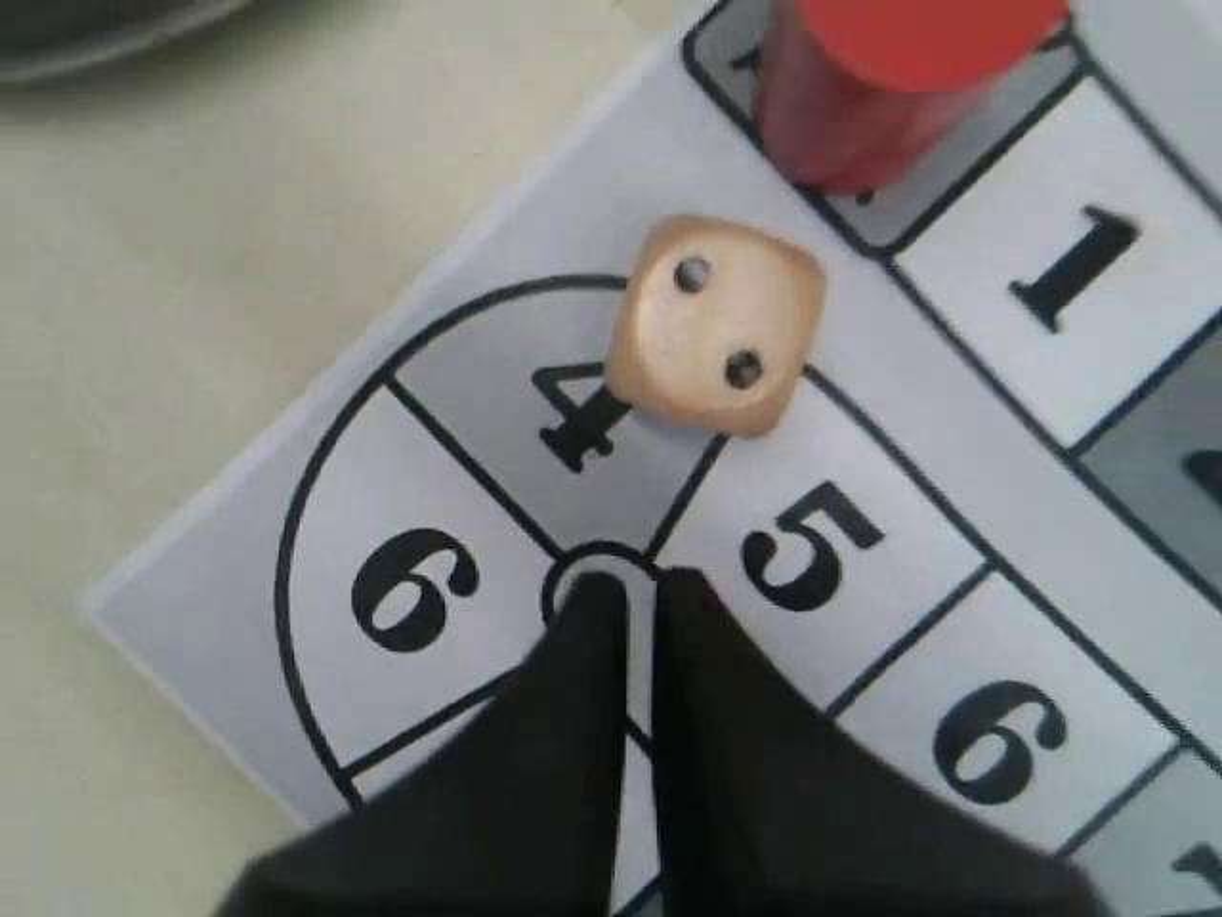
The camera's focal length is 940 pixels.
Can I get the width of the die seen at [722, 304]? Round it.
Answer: 0.03 m
